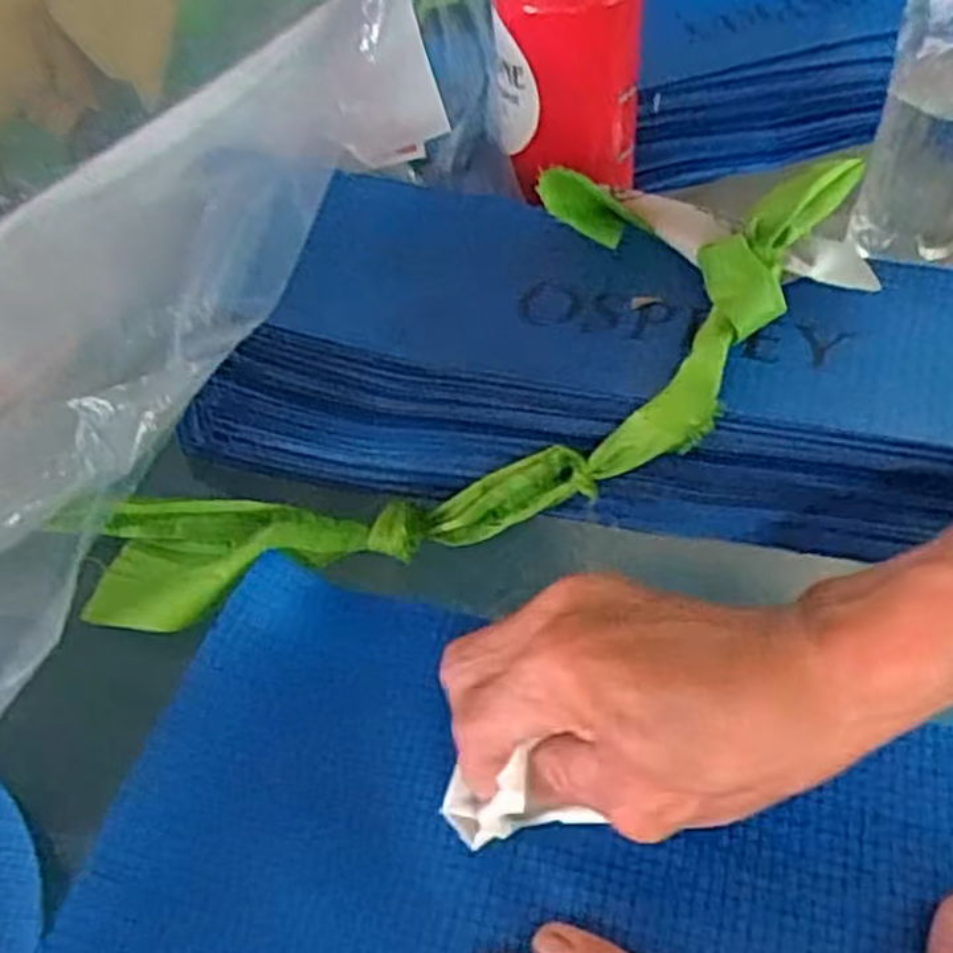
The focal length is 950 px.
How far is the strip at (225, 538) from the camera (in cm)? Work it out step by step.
Edges: (83, 619), (859, 158)
Actual span ~ 36.0 cm
Span in the image = sqrt((859 - 83)**2 + (619 - 158)**2) = 903 px
Distance from the camera = focal length * actual span / span in the image = 950 * 36.0 / 903 = 37.9 cm
